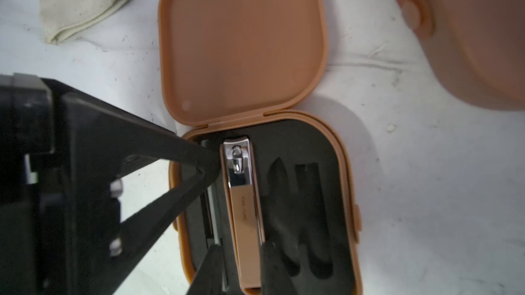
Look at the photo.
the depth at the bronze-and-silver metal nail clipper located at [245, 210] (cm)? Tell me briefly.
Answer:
I'd say 11.6 centimeters.
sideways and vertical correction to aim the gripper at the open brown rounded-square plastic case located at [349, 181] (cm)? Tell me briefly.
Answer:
Slide 5.4 centimeters right and 2.5 centimeters up.
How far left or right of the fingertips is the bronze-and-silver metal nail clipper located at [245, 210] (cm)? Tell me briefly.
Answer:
About 0.3 centimeters right.
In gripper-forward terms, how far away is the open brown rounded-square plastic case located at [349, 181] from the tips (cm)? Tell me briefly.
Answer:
Close to 1.9 centimeters.
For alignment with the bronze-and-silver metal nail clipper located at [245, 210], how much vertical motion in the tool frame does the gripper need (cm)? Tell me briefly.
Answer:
That's 0.2 centimeters up, gripper frame.
